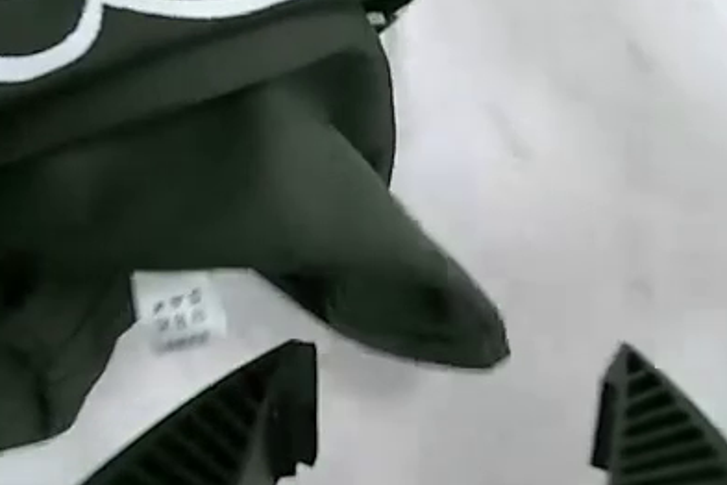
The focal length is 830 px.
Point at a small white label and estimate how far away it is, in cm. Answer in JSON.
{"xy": [180, 306], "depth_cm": 19.7}
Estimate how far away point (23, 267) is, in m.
0.17
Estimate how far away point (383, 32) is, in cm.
19.5
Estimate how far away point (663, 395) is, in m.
0.11
